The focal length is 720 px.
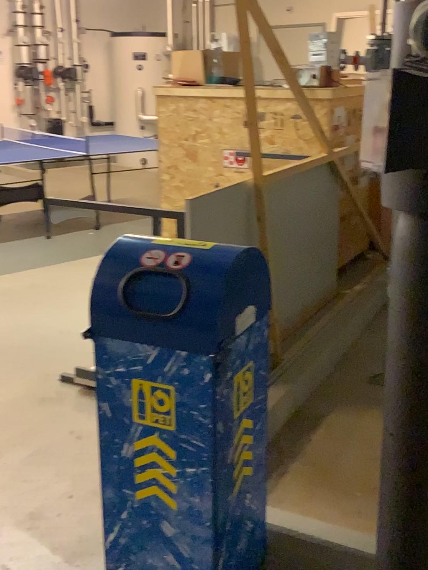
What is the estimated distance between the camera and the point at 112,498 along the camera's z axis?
206 centimetres

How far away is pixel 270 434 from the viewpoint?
10.2 ft

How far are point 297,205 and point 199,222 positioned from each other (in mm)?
977

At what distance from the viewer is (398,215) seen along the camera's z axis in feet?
4.12

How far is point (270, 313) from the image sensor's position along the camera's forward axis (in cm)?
422

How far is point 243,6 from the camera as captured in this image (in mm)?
3288

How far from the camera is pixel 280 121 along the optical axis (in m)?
4.40

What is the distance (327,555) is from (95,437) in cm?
113

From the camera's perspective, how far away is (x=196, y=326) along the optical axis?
178 centimetres

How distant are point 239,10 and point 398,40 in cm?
236

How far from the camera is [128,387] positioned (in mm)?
1913

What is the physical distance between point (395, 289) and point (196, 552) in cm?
104

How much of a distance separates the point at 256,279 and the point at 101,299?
429mm

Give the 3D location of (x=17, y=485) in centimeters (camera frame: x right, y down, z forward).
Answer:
(-73, 75, 274)

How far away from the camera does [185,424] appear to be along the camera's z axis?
6.09 ft

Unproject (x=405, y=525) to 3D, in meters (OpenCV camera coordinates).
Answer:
(0.38, 0.48, 1.42)

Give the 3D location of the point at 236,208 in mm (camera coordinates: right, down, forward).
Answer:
(113, -379, 3537)
